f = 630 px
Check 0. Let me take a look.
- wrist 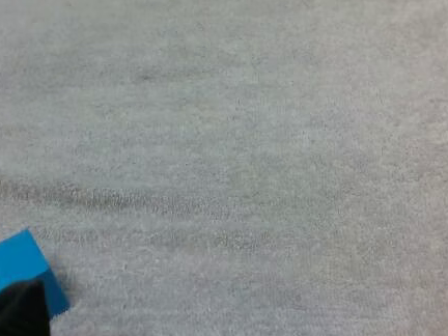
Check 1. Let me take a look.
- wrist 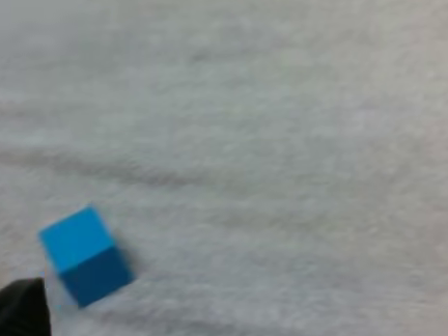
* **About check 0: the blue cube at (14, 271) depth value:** 0.37 meters
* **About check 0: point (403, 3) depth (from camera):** 0.57 meters
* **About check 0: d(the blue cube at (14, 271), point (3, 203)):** 0.10 meters
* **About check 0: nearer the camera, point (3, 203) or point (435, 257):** point (435, 257)
